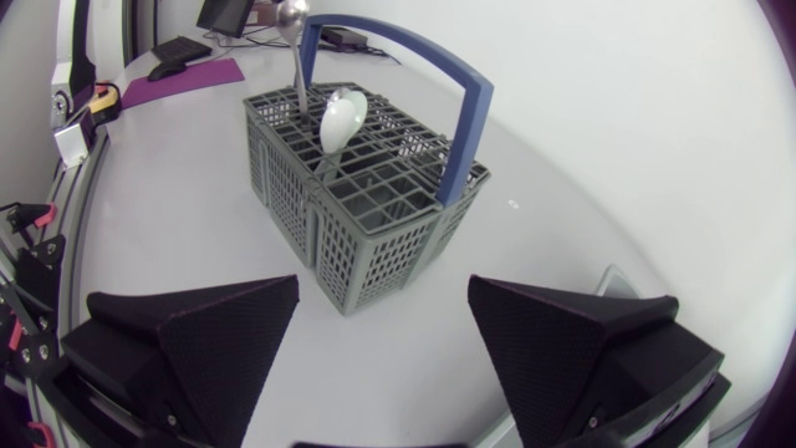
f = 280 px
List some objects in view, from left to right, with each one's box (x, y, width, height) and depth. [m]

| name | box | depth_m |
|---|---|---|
| purple mouse pad | [122, 58, 123, 50] | 0.605 |
| black computer mouse | [148, 62, 39, 20] | 0.528 |
| black keyboard | [152, 36, 59, 26] | 0.694 |
| black monitor | [197, 0, 57, 37] | 0.716 |
| gray plastic cutlery basket | [244, 15, 247, 300] | 0.173 |
| white plastic spoon | [315, 98, 43, 84] | 0.193 |
| white plastic spoon | [342, 90, 26, 49] | 0.200 |

